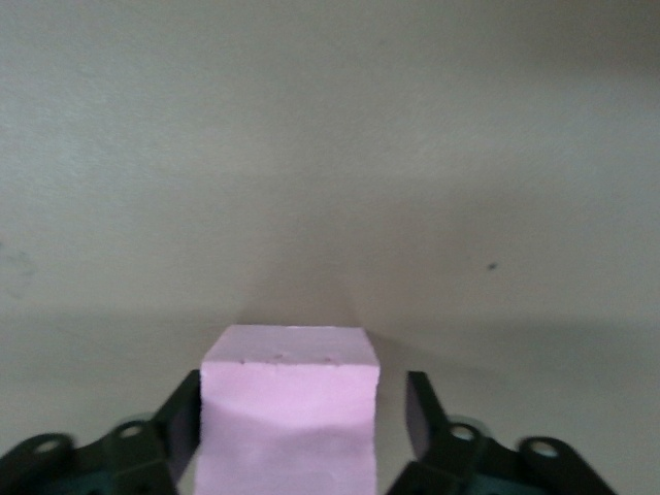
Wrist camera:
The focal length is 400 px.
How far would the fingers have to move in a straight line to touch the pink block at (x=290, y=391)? ~3.2 cm.
